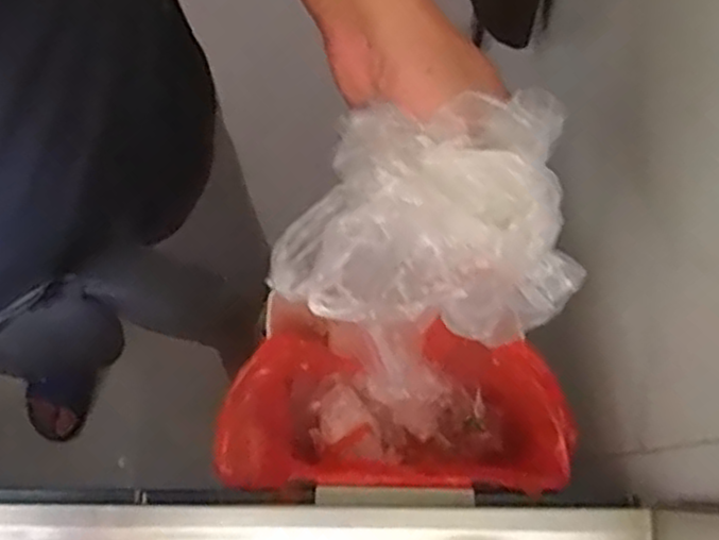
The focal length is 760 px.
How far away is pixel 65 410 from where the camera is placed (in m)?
1.238

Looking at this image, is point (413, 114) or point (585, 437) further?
point (585, 437)

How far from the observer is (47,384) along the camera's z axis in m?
1.243

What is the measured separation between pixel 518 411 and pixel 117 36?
434mm

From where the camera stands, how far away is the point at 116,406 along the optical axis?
48.72 inches

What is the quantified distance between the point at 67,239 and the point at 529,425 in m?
0.383

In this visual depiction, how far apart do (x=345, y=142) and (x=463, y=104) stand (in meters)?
0.092

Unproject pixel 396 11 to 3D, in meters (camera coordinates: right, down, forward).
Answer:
(0.019, -0.132, 0.390)

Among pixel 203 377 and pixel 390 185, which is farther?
pixel 203 377

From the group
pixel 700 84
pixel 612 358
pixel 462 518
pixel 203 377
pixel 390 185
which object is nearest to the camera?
pixel 390 185

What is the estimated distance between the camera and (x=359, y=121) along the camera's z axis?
16.79 inches

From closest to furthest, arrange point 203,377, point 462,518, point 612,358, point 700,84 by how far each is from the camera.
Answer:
point 462,518
point 700,84
point 612,358
point 203,377

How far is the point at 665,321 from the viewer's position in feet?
1.863

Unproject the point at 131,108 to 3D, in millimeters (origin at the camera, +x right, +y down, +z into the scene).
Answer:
(-93, -65, 310)

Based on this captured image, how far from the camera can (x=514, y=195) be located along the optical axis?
0.370 metres

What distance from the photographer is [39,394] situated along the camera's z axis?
1242 mm

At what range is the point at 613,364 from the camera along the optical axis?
604 millimetres

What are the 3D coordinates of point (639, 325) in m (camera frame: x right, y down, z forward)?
(0.215, 0.043, 0.586)

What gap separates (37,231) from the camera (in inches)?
12.96

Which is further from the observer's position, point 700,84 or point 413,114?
point 700,84

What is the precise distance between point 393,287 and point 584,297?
11.04 inches

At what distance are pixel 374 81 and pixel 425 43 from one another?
3.7 centimetres

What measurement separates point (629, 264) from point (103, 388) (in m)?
0.915
